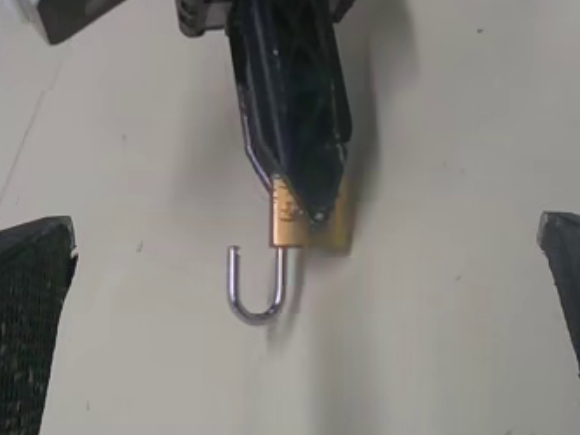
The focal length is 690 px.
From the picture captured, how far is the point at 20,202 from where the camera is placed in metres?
0.370

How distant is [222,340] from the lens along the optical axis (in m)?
0.215

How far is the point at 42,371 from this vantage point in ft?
0.292

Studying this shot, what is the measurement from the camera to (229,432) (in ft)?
0.643

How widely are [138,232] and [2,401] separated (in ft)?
0.671

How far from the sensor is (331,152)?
0.190m

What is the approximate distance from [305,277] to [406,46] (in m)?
0.087

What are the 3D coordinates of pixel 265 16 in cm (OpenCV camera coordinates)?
(-0.7, -5.7, 19.1)

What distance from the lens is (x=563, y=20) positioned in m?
0.197

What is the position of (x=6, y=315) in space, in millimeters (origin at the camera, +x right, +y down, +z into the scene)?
(-31, 11, 74)

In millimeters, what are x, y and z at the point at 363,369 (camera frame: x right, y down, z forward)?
(18, 39, 179)

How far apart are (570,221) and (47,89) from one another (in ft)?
1.326

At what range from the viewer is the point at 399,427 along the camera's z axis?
16.5cm

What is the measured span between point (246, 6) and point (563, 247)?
128mm

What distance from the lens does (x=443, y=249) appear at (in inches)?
7.16

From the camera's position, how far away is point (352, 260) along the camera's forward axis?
0.655 ft
